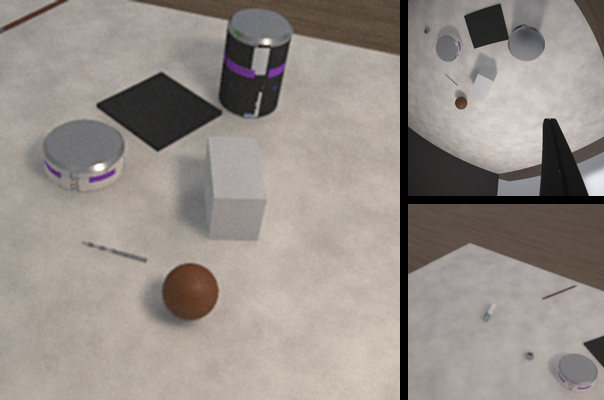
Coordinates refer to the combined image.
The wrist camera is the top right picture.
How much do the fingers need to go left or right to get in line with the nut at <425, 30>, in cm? 33.2cm to the left
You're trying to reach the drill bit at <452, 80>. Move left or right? left
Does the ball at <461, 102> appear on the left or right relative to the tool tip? left
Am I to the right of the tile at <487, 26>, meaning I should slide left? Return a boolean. true
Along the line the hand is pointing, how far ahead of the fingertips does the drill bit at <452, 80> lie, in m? 0.282m
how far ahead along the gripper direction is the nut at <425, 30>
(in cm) 27.5cm
